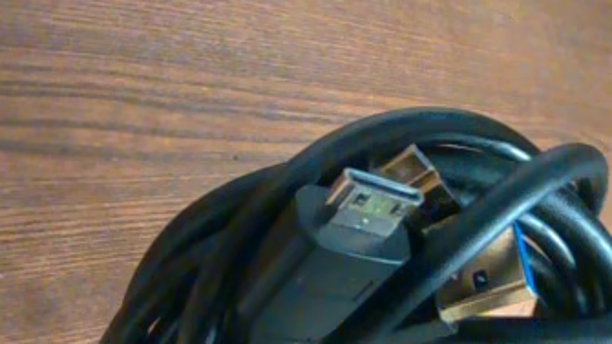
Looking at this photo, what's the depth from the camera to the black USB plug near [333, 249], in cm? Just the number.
7.5
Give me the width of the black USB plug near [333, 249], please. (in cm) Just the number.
1.6
